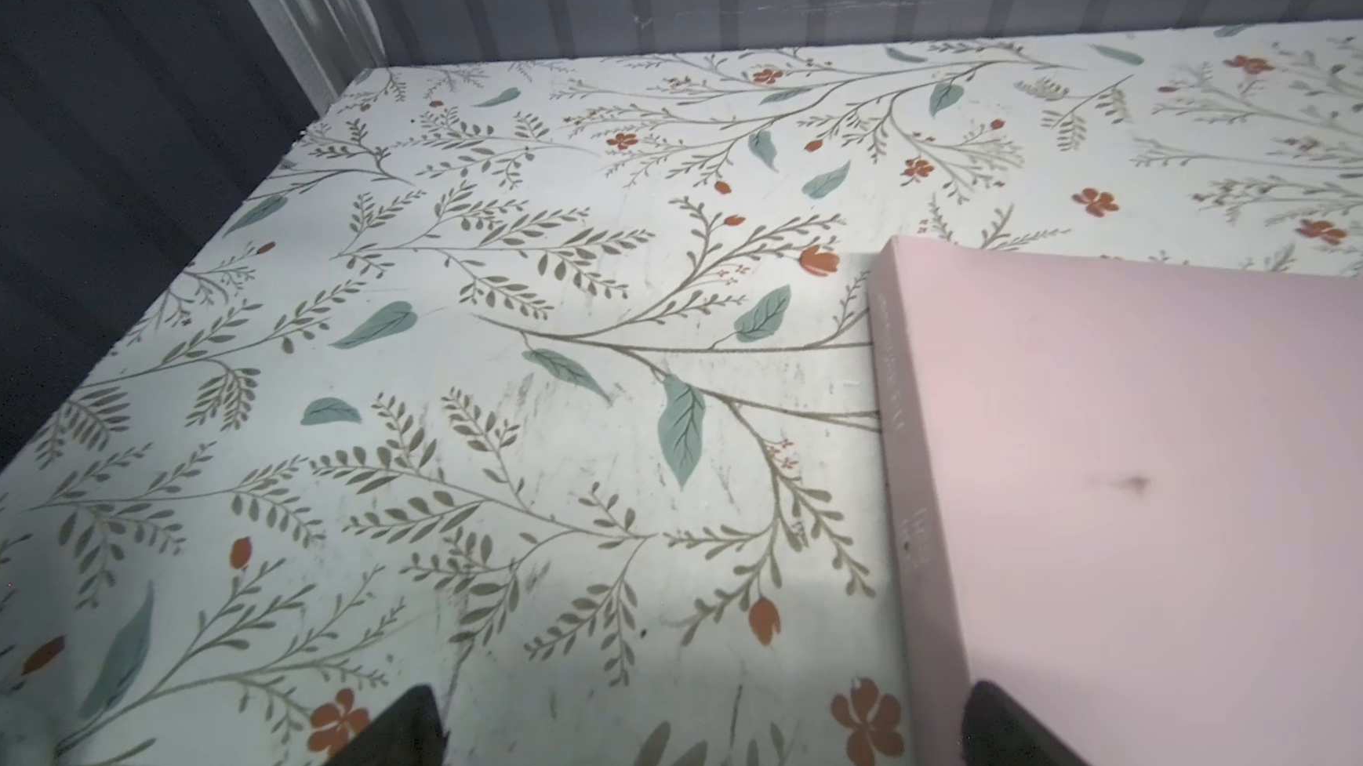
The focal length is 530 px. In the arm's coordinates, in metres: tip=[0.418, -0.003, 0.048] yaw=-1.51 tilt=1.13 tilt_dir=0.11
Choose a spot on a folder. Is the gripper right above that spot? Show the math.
Folder: at (1167, 513)
Where the gripper would land: (709, 748)
Error right in the picture ≈ 0.112 m
Error up in the picture ≈ 0.040 m
Picture right, in the arm's axes = (cos(yaw), sin(yaw)) = (cos(-1.51), sin(-1.51)) = (0.061, -0.998)
Picture up, in the arm's axes = (-sin(yaw), cos(yaw)) = (0.998, 0.061)
Move = error right × picture right + error up × picture up = 0.112 × (0.061, -0.998) + 0.040 × (0.998, 0.061) = (0.047, -0.109) m
Target = tip + move = (0.418, -0.003) + (0.047, -0.109) = (0.465, -0.112) m
Distance to move = √(0.047² + (-0.109)²) = 0.119 m
Lined up (within 0.02 m)? 0.119 ≥ 0.02, so no
